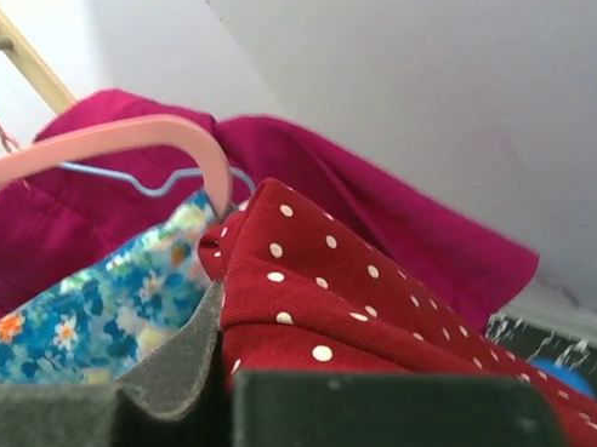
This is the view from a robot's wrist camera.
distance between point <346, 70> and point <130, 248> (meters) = 0.39
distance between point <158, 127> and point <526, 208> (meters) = 0.37
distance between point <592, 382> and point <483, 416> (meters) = 0.53
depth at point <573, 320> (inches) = 22
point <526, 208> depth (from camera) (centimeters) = 52
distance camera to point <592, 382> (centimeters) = 48
